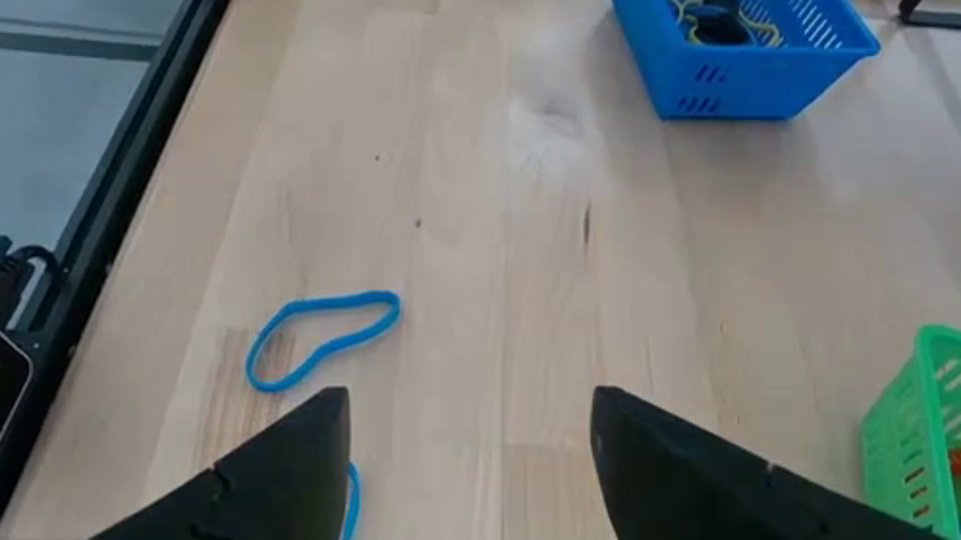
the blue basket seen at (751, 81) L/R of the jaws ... Right
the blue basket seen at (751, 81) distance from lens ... 35 centimetres
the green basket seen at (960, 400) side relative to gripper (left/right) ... Right
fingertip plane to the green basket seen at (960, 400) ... 13 centimetres
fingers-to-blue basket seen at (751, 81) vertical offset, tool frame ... Up: 5 centimetres
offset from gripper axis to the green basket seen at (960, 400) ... Right: 21 centimetres; down: 7 centimetres
